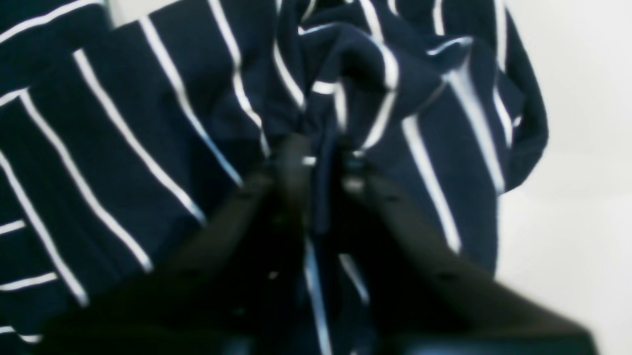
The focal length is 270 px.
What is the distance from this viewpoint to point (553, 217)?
0.176 meters

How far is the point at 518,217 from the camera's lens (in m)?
0.170

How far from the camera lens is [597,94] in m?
0.165

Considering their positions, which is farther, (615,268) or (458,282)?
(615,268)

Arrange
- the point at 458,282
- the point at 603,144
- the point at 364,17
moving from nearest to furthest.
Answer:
the point at 458,282
the point at 364,17
the point at 603,144

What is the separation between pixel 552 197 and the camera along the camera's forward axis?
173 millimetres

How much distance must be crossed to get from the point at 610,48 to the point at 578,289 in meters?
0.163

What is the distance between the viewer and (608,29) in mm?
159

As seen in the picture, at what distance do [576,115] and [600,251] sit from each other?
0.103 metres

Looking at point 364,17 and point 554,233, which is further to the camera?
point 554,233

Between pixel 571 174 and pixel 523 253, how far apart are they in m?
0.059

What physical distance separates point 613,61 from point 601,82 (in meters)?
0.014

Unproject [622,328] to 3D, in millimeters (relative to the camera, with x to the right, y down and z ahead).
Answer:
(245, 121, 210)

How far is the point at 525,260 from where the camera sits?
0.582 ft

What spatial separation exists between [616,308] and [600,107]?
0.160 metres

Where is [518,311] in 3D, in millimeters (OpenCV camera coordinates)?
(36, 24, 48)

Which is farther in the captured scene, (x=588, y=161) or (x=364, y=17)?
(x=588, y=161)

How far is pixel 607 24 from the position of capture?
0.158 meters

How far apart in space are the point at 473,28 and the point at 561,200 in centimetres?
12.8

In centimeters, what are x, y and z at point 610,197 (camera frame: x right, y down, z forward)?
(20.1, 1.4, 18.2)

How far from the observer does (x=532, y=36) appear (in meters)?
0.150

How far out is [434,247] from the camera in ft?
0.206

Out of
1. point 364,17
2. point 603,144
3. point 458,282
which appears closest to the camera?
point 458,282
